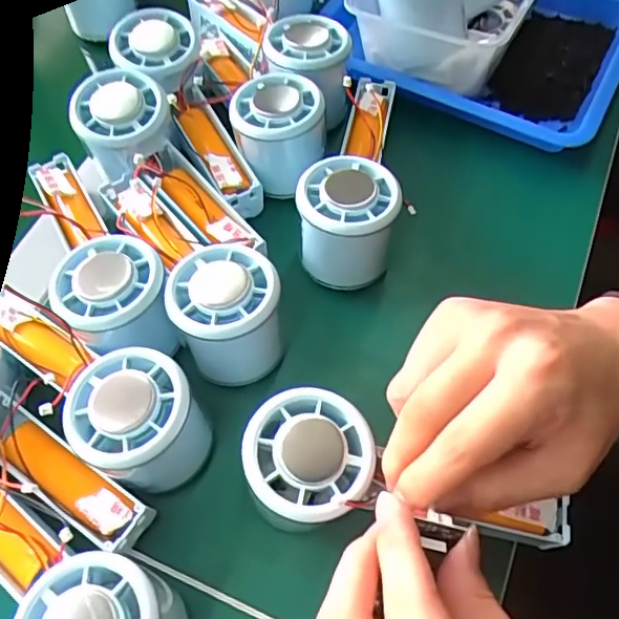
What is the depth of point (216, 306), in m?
0.295
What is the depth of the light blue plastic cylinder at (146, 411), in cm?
29.8
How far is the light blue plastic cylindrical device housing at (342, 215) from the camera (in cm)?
35.0
